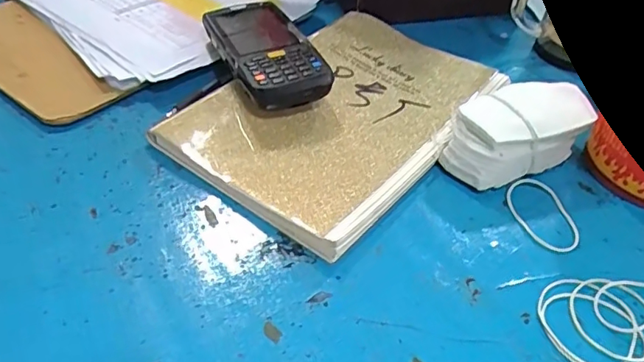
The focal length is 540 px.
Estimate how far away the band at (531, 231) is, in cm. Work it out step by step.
Opposite edges: (518, 179), (568, 252)
Actual size ≈ 6.0 cm
Size in pixels = √((568 - 518)² + (252 - 179)²) = 88 px
Distance from the camera = focal length · actual size / size in pixels = 540 · 6.0 / 88 = 36.8 cm
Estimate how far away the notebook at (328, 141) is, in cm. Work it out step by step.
Opposite edges: (147, 138), (509, 80)
Actual size ≈ 29.4 cm
Size in pixels = √((509 - 147)² + (138 - 80)²) = 367 px
Distance from the camera = focal length · actual size / size in pixels = 540 · 29.4 / 367 = 43.3 cm
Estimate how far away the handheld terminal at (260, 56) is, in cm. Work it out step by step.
Opposite edges: (230, 6), (307, 103)
Actual size ≈ 10.3 cm
Size in pixels = √((307 - 230)² + (103 - 6)²) = 124 px
Distance from the camera = focal length · actual size / size in pixels = 540 · 10.3 / 124 = 44.9 cm
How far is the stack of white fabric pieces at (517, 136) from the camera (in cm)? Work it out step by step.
Opposite edges: (438, 161), (593, 107)
Actual size ≈ 12.0 cm
Size in pixels = √((593 - 438)² + (161 - 107)²) = 164 px
Distance from the camera = focal length · actual size / size in pixels = 540 · 12.0 / 164 = 39.5 cm
